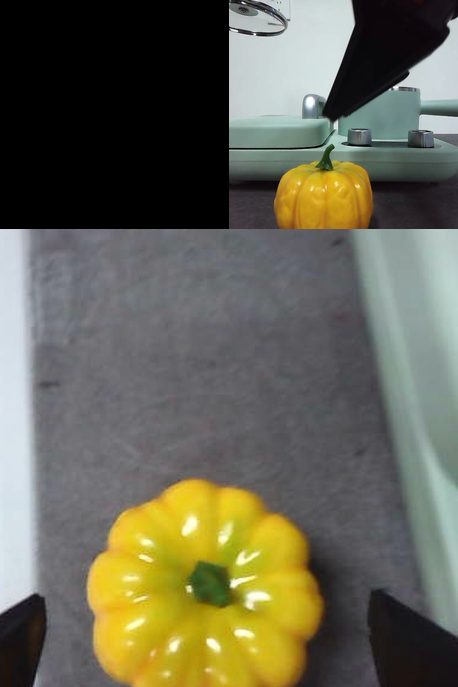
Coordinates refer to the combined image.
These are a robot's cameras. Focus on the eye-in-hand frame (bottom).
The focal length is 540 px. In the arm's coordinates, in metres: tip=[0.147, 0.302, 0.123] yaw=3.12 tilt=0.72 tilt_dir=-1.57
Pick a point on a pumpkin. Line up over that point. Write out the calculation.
Pumpkin: pixel (206, 597)
Spot straight below the gripper: (211, 623)
Gap right in the image ~ -0.002 m
Gap up in the image ~ 0.008 m
Image right, in the arm's axes = (cos(yaw), sin(yaw)) = (cos(3.12), sin(3.12)) = (-1.000, 0.022)
Image up, in the arm's axes = (-sin(yaw), cos(yaw)) = (-0.022, -1.000)
Move = gap right * image right + gap up * image up = -0.002 * (-1.000, 0.022) + 0.008 * (-0.022, -1.000) = (0.002, -0.008) m
Target = tip + move = (0.147, 0.302) + (0.002, -0.008) = (0.149, 0.294) m
Distance to move = sqrt(0.002**2 + (-0.008)**2) = 0.008 m
Lined up before the move (within 0.02 m)? 0.008 < 0.02, so yes
